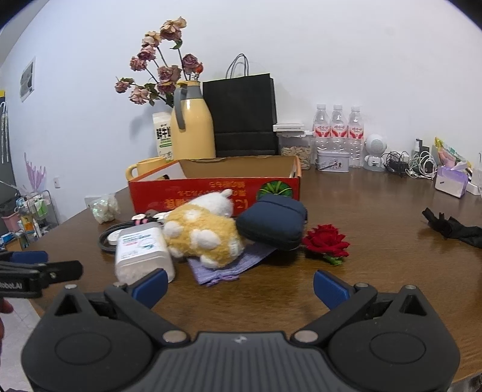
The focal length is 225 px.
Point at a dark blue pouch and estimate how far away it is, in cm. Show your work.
Location: (272, 226)
Edges: (245, 210), (304, 229)
Span in the image = √((304 − 245)² + (229 − 210)²) = 62 px
True span ≈ 6.7 cm
Depth = focal length × true span / span in the image = 225 × 6.7 / 62 = 24.3 cm
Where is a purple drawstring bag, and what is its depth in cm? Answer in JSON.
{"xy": [215, 274], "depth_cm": 23.7}
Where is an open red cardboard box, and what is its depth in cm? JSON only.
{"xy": [216, 182], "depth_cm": 36.7}
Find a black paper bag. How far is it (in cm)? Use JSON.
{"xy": [241, 115], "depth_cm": 69.9}
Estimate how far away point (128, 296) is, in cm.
7.6
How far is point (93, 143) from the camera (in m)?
1.044
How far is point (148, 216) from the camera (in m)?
0.404
